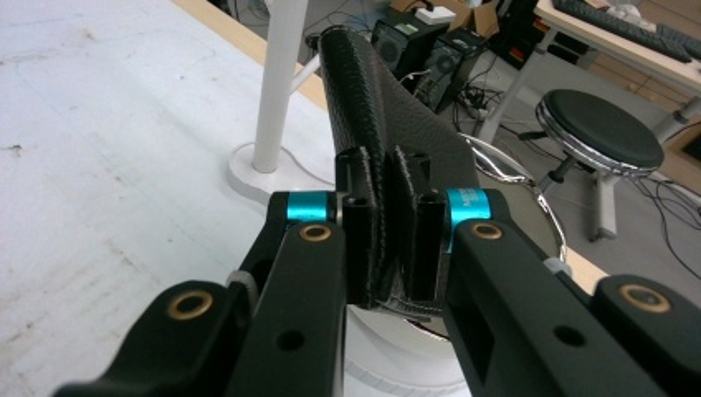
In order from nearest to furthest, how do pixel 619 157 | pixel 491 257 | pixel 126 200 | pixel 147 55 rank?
pixel 491 257 < pixel 126 200 < pixel 147 55 < pixel 619 157

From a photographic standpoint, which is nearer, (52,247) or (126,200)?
(52,247)

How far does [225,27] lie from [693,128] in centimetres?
242.8

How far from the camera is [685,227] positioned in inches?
66.04

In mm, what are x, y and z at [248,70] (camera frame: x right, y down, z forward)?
(-116, -147, 412)

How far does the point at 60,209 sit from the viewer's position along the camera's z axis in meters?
0.24

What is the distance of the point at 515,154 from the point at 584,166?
0.40 m

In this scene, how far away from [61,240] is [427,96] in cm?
164.9

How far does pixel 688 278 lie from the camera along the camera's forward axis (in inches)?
56.06

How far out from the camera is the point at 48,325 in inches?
7.63

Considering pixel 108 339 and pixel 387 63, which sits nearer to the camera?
pixel 108 339

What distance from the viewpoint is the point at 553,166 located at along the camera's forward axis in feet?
5.71

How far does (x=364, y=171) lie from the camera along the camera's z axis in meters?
0.10

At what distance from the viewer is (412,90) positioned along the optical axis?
169.7cm

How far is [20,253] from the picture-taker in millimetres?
214

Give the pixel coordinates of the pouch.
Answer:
[389, 106]

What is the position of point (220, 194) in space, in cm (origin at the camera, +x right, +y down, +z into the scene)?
(-10.2, -0.3, 28.3)

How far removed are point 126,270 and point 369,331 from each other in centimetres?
15.7
